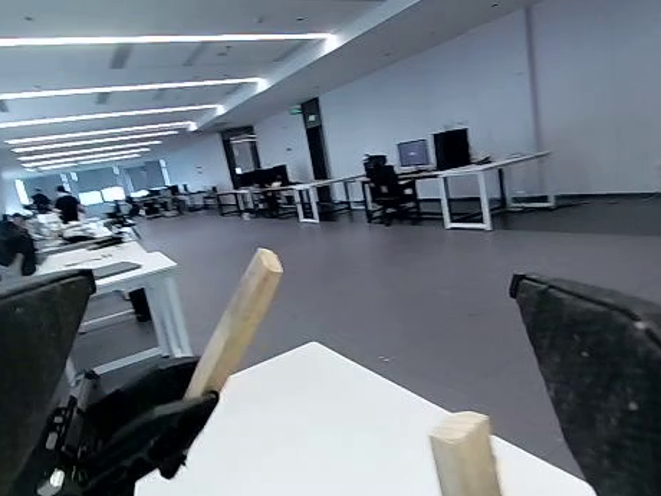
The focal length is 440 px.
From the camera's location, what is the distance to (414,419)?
0.640 metres

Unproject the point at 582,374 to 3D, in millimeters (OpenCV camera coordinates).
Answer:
(43, 22, 77)

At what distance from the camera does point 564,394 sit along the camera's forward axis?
83 mm

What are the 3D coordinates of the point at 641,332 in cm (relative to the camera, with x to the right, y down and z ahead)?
(4.4, 1.2, 6.5)

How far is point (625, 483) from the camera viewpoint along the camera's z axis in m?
0.067

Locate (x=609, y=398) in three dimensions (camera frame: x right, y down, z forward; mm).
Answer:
(44, 24, 71)

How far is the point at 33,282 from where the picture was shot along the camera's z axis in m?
0.079

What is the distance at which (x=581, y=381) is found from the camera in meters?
0.078

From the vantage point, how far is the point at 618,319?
6.9 centimetres

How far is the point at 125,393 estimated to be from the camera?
264 millimetres

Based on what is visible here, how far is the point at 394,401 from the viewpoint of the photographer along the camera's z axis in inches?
27.11

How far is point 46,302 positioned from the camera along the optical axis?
7.9 centimetres
